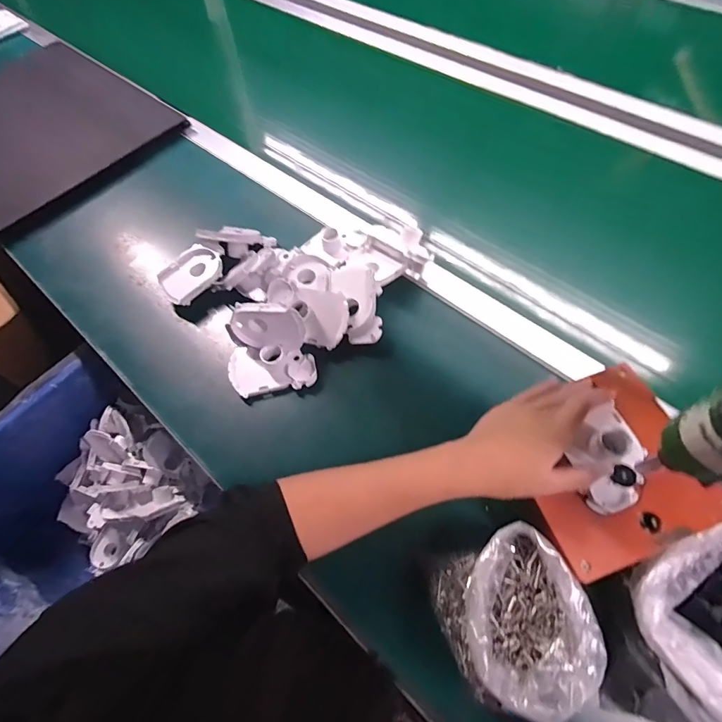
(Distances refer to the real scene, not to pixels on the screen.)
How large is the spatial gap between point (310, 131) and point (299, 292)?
1.149 metres

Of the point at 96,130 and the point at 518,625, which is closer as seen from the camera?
the point at 518,625

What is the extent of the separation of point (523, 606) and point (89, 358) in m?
0.722

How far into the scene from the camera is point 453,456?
356 millimetres

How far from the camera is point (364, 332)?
0.489 m

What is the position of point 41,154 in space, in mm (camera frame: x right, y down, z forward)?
(-666, -432, 830)

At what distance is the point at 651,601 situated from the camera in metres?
0.322

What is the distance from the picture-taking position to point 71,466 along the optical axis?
0.758m

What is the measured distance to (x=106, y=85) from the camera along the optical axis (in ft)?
2.955

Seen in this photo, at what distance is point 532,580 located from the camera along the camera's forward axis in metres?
0.338

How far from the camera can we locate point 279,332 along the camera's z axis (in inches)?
19.05

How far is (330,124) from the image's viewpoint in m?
1.361

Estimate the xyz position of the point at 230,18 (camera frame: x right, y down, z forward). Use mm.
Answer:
(-375, -986, 1149)

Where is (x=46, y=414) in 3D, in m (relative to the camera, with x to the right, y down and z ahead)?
(-0.525, 0.089, 0.667)

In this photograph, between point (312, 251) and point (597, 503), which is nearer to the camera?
point (597, 503)

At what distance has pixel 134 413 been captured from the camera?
2.371ft

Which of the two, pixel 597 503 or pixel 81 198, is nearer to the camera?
pixel 597 503

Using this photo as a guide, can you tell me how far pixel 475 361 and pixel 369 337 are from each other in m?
0.131

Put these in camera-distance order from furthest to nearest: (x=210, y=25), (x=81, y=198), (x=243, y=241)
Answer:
(x=210, y=25)
(x=81, y=198)
(x=243, y=241)

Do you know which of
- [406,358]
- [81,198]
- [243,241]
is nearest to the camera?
[406,358]

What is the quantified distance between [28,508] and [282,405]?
0.584 meters

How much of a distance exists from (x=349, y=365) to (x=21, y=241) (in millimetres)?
558

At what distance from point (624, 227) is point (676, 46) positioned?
0.537 metres
